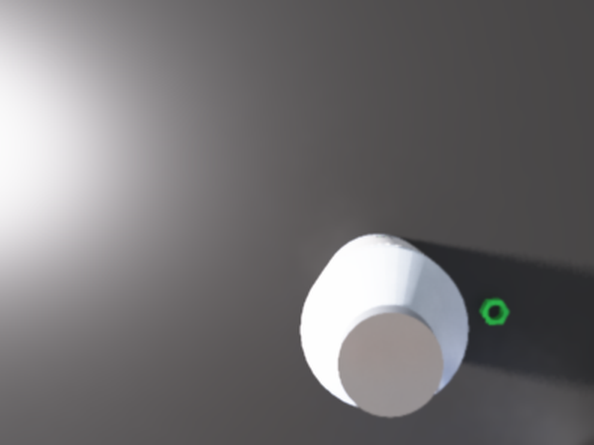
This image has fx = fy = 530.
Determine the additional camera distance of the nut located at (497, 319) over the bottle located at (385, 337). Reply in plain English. Depth difference is 12.7 cm.
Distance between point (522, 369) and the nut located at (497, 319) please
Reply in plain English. approx 3.4 cm
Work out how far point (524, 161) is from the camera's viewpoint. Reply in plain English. Looks like 27.1 cm.
